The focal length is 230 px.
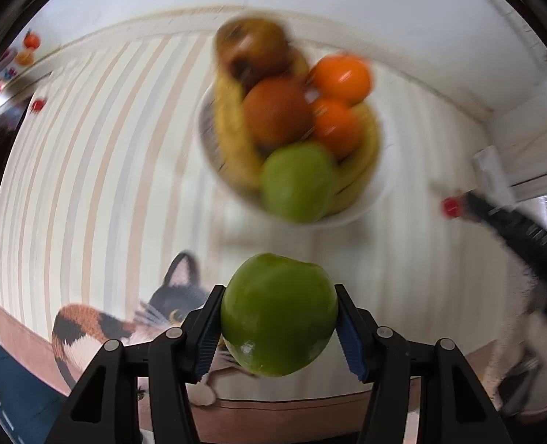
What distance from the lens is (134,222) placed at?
0.686 ft

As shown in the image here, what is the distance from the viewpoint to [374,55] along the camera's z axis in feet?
0.85

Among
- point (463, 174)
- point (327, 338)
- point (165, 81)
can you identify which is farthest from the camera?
point (463, 174)

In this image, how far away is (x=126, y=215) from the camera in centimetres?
20.9

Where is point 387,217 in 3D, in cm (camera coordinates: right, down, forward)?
(13.9, -0.7, 24.9)

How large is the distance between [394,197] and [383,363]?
0.24 metres

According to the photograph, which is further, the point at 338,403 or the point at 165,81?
the point at 165,81

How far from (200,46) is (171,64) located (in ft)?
0.18

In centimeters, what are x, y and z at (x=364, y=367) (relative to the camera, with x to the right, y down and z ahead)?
(3.2, 5.0, 6.1)

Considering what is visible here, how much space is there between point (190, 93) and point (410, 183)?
0.32 meters

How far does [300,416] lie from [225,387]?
0.328 feet

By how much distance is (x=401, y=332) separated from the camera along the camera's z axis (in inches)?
8.96

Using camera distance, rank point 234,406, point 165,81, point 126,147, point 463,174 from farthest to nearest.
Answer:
point 463,174 > point 165,81 > point 126,147 > point 234,406

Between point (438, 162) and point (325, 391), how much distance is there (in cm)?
37.0

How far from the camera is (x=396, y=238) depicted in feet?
0.81

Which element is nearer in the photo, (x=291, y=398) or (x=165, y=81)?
(x=291, y=398)

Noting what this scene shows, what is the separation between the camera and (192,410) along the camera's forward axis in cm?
17.9

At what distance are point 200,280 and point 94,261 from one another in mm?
136

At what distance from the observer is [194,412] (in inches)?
7.02

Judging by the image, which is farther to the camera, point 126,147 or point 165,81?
point 165,81

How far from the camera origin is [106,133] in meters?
0.22

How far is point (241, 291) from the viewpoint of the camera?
0.09 m

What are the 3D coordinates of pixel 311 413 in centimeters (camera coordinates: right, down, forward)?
(4.5, 23.2, 19.5)
